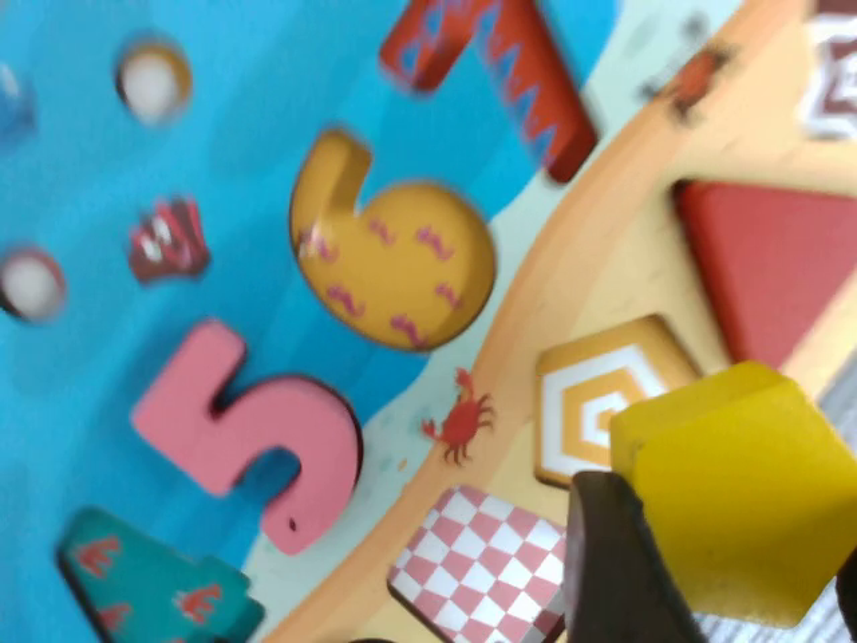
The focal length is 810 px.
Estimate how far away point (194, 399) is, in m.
0.144
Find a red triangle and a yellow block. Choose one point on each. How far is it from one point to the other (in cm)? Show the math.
Red triangle: at (774, 251), depth ~ 14.6 cm
Yellow block: at (742, 474), depth ~ 11.1 cm
Offset in the image plane ~ 3.9 cm
Depth offset = 14.6 - 11.1 = 3.5 cm
Total distance = sqrt(offset in the image plane**2 + depth offset**2) = sqrt(3.9**2 + 3.5**2) = 5.2 cm
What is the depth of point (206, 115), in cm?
14.2
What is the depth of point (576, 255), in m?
0.151
